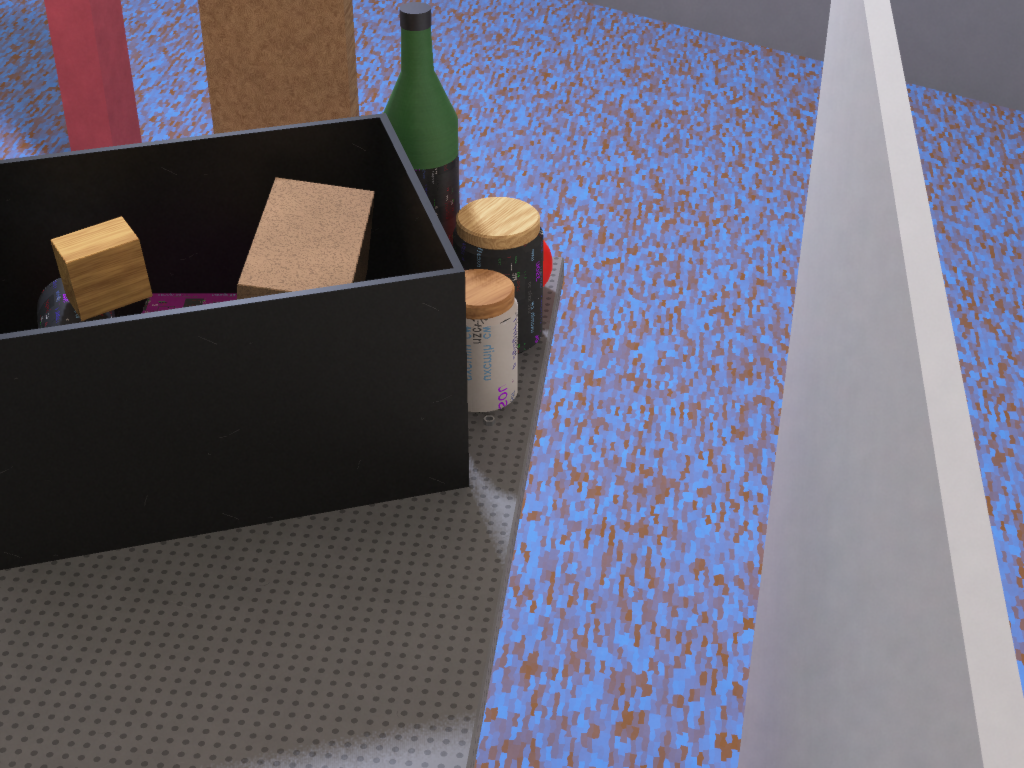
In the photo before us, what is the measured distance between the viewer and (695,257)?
3507mm

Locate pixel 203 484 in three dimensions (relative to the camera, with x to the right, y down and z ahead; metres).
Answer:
(-0.255, 0.083, 1.304)

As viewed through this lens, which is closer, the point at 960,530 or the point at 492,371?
the point at 960,530

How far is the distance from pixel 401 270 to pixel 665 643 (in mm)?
1198

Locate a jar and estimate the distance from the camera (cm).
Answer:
(491, 340), 142.1 cm

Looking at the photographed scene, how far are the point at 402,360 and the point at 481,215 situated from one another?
0.26 m

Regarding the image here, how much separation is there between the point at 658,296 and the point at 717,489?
65.5 centimetres

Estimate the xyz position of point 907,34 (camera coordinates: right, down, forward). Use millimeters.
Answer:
(1049, -927, 4191)

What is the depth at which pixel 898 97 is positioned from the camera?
1080mm

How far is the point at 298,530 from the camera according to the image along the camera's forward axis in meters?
1.34

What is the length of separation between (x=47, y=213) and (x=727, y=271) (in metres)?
2.20

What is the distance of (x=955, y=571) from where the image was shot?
2.255 ft

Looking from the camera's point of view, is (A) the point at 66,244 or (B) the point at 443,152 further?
(B) the point at 443,152

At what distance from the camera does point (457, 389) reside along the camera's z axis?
4.334 feet

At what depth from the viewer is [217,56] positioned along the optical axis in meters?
2.92

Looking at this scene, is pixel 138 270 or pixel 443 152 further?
pixel 443 152

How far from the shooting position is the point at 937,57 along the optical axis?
164.34 inches

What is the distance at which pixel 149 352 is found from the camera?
1219mm
